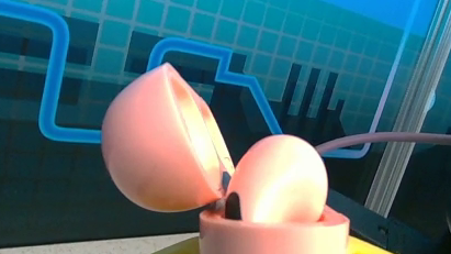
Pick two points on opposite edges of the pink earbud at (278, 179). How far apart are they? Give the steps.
Real span ≈ 1.5 cm
Opposite edges: (232, 179), (327, 179)
Span in the image = 327 − 232 = 95 px
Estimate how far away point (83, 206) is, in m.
0.563
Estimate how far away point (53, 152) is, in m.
0.519
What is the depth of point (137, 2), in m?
0.522
